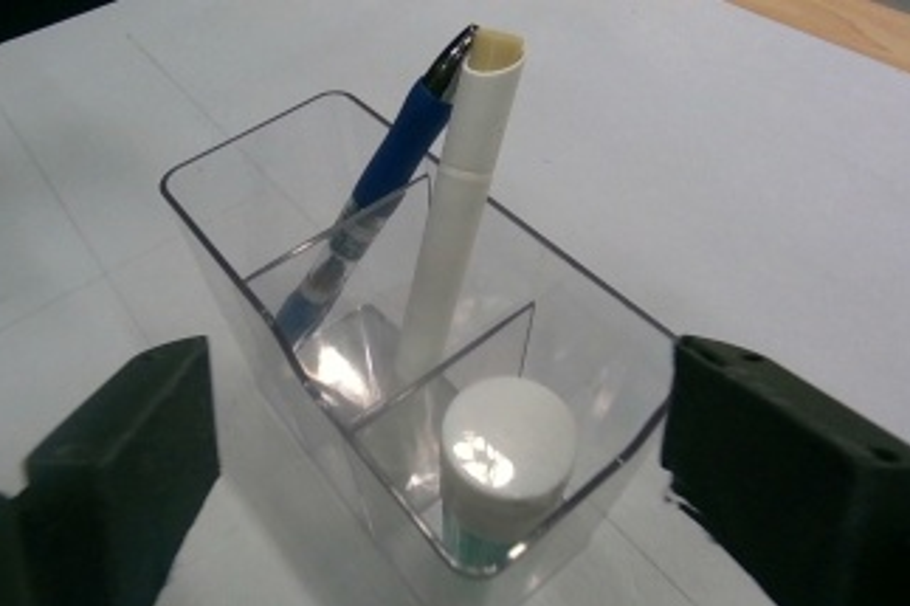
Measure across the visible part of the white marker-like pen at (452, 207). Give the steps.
Real span ≈ 1.3 cm
Edges: (430, 202), (479, 215)
Span in pixels = sqrt((479 - 430)^2 + (215 - 202)^2) = 51 px
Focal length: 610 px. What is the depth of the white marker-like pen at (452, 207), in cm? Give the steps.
Distance = focal length * real span / span in pixels = 610 * 1.3 / 51 = 15.5 cm
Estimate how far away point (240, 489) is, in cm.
21.9
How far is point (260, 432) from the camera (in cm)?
23.1
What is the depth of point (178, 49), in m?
0.39
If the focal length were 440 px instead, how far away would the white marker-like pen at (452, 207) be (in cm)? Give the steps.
Distance = focal length * real span / span in pixels = 440 * 1.3 / 51 = 11.2 cm
